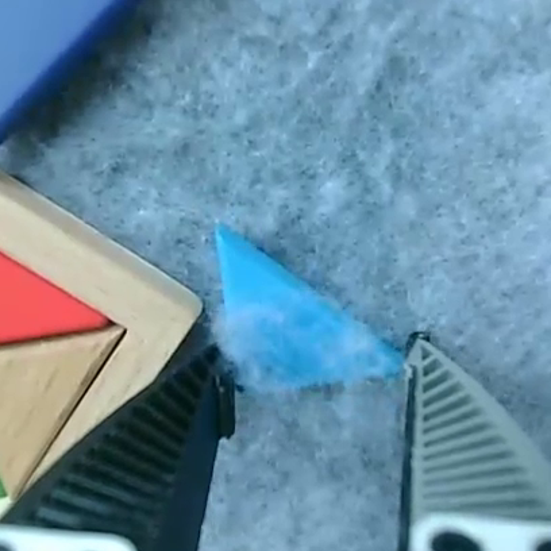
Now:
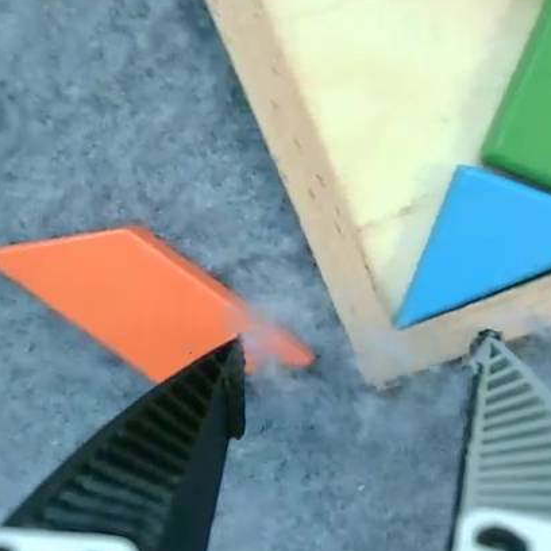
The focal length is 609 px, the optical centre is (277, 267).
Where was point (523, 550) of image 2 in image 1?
on the gripper
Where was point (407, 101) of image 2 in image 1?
out of view
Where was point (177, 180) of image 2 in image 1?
out of view
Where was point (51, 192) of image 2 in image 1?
out of view
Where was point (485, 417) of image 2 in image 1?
on the gripper
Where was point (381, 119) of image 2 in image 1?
out of view
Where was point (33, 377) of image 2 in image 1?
out of view
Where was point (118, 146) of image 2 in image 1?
out of view
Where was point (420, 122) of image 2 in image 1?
out of view
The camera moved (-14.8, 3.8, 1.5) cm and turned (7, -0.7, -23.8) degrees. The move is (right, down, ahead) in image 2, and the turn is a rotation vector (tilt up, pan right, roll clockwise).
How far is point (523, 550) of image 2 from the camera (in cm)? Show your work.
Same point in image 1: it moves with the camera, so can't triangulate
Depth by eye: about 7.5 cm
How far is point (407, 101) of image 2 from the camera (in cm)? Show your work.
Same point in image 1: out of view, so can't triangulate
Depth by eye: about 12.0 cm
